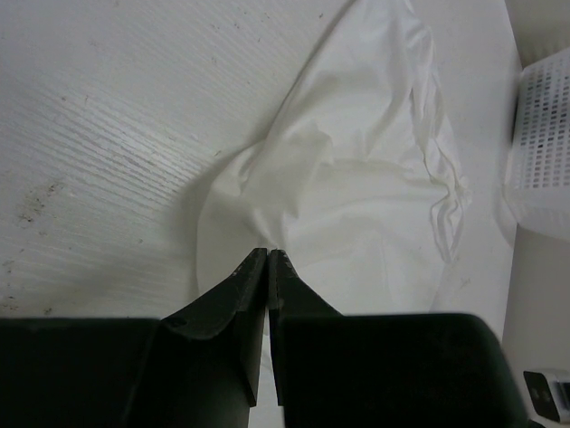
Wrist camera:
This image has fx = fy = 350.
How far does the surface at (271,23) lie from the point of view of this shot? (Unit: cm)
20.2 cm

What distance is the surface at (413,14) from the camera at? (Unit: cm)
33.3 cm

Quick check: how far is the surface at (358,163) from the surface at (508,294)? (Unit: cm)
62.9 cm

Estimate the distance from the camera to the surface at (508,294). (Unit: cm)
71.9 cm

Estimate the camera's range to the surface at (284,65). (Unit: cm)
21.2 cm

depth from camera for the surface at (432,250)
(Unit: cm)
40.0 cm

